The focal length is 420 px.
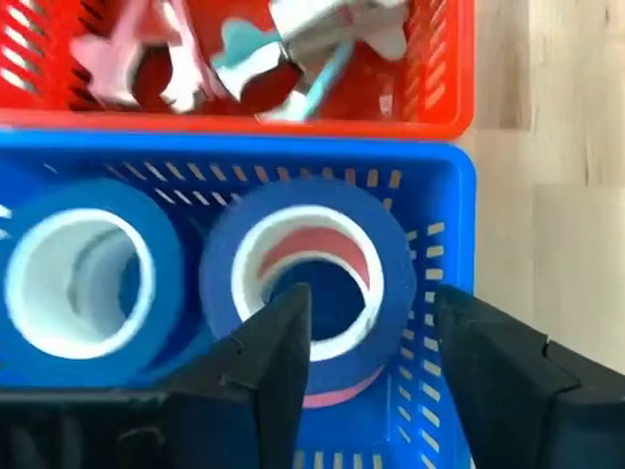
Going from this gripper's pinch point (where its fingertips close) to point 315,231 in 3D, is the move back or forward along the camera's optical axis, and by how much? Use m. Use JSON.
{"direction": "forward", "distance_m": 0.021}

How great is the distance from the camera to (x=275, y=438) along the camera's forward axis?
0.069 m

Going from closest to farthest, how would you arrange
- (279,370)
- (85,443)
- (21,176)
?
1. (85,443)
2. (279,370)
3. (21,176)

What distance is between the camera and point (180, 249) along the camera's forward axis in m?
0.124

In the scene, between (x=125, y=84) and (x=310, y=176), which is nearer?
(x=310, y=176)

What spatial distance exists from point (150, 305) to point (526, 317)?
13.6 centimetres

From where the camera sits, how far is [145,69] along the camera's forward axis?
0.561 ft

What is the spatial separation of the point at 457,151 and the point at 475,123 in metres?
0.068

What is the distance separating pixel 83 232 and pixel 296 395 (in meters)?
0.089

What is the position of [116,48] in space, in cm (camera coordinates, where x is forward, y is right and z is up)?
(16.2, -7.3, 7.0)

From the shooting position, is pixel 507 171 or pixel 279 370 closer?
pixel 279 370

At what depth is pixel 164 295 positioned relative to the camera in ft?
0.401

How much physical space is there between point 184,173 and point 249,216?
1.18 inches

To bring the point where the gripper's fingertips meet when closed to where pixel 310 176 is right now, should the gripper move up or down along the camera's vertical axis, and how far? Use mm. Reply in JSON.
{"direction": "up", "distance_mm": 37}

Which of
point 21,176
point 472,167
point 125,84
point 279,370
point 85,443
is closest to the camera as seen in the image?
point 85,443

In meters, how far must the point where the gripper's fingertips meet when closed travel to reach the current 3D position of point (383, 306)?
0.009

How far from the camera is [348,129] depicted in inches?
4.61

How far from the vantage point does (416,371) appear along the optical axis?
0.136 m

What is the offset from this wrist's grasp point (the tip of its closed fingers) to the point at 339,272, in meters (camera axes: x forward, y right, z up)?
(0.052, -0.006, 0.005)

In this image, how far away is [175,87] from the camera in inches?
6.22

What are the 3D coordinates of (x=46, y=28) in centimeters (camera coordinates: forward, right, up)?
(15.4, -9.4, 7.3)

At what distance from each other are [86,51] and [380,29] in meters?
0.109

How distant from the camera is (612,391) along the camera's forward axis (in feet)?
0.178

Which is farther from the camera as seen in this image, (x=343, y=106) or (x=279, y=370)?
(x=343, y=106)

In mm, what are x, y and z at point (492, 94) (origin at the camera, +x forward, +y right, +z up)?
(172, 75, 58)

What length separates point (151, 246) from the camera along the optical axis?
124 millimetres

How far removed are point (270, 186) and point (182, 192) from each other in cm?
4.3
